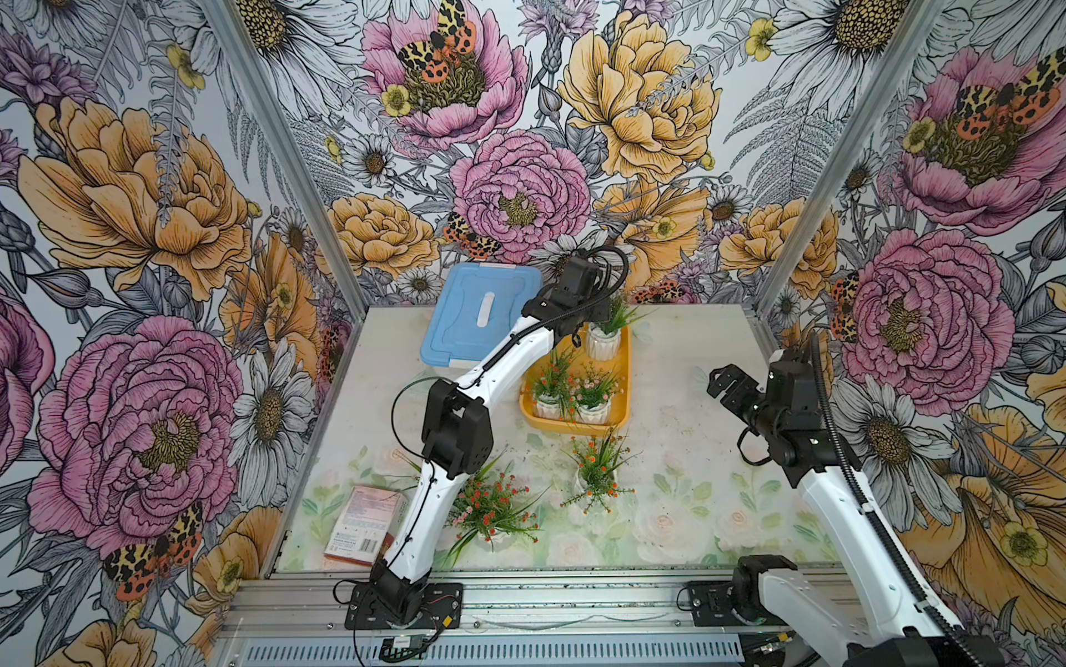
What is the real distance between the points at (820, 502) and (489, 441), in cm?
43.0
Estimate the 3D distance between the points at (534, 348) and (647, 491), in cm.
45.7
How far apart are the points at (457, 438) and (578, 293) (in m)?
0.32
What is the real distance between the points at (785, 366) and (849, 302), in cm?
46.6
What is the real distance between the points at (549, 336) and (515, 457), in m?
0.38
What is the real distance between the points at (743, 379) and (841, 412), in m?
0.43
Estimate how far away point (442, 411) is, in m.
0.59
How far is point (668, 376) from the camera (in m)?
1.09
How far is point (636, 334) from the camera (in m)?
1.18
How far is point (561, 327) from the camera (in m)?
0.70
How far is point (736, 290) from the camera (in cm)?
125.2
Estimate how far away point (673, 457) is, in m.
0.94
